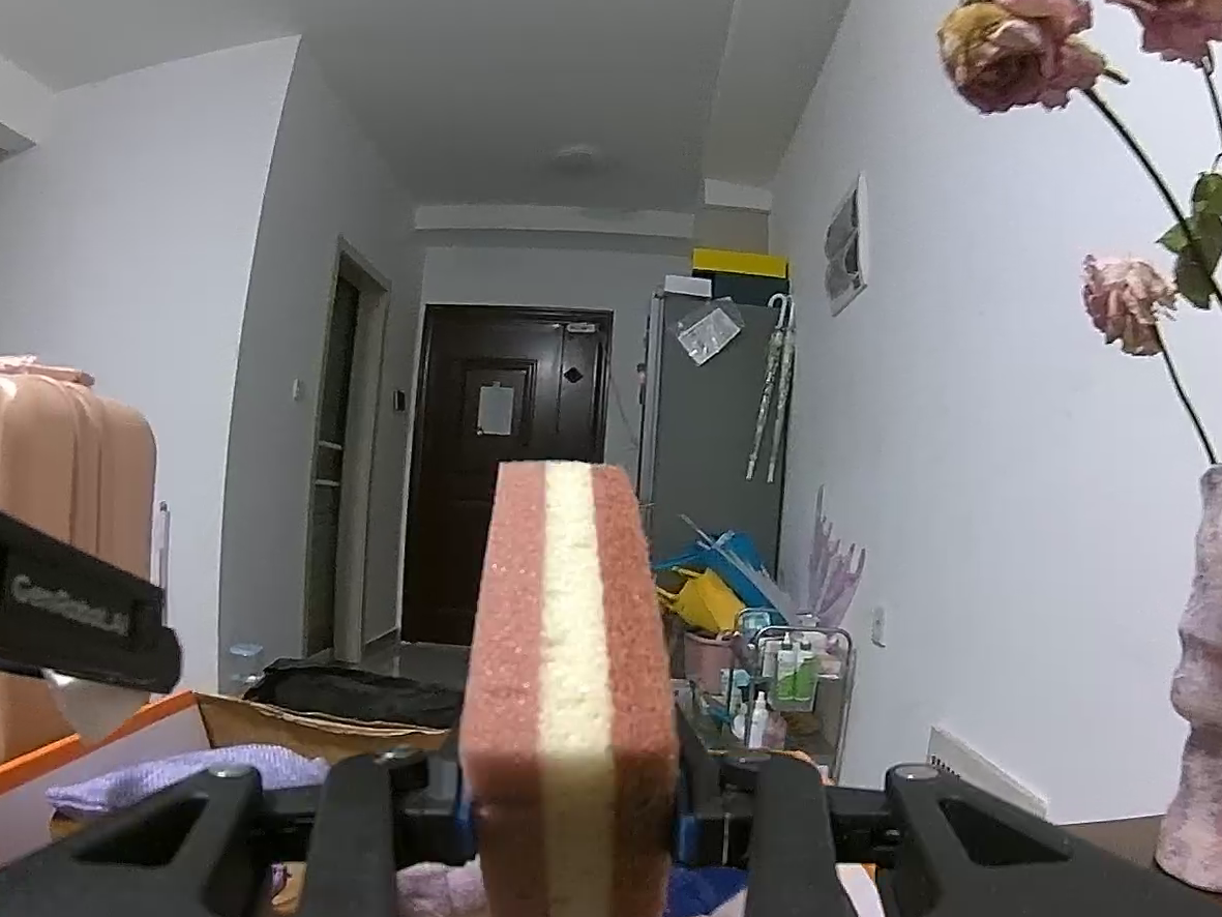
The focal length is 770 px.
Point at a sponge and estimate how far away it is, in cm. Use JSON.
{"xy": [567, 683], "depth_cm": 10.8}
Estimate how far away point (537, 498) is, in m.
0.157
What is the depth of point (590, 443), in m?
4.728
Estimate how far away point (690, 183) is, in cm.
384.2
